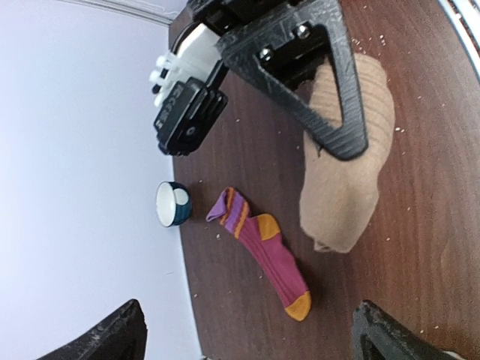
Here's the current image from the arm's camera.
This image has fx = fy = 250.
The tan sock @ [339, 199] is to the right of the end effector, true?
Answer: yes
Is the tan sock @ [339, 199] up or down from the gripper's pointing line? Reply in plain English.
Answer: To aim directly at the tan sock @ [339, 199], the end effector must shift, in its own frame, up.
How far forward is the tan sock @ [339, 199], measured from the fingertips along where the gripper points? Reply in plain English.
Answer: The approach depth from the fingertips to the tan sock @ [339, 199] is about 3.6 cm.
